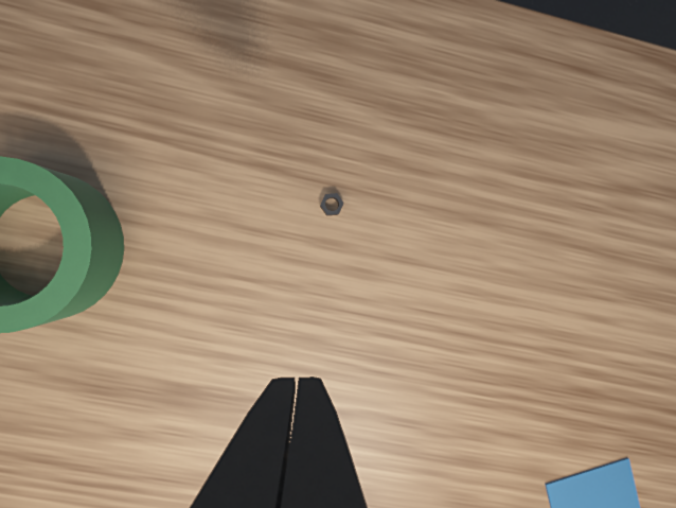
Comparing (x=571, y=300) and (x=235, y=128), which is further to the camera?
(x=571, y=300)

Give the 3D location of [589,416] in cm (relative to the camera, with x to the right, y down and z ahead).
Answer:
(21.2, 13.7, 33.8)

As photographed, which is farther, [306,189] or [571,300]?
[571,300]

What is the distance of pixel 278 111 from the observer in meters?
0.312

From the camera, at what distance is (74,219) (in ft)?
0.829

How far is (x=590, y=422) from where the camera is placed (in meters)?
0.339

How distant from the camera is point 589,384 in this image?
33.8 cm

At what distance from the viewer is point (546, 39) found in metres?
0.332

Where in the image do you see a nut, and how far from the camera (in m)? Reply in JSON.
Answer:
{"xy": [337, 199], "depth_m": 0.309}

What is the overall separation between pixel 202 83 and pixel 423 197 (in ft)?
0.630

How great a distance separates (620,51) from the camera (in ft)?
1.110

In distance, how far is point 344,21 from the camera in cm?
31.6

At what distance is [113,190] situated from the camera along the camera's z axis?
0.986ft

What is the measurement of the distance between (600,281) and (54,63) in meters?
0.461

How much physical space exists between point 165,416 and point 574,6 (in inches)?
52.23

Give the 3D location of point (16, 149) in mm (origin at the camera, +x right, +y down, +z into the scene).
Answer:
(-235, -77, 294)

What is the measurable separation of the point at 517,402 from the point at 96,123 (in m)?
0.396
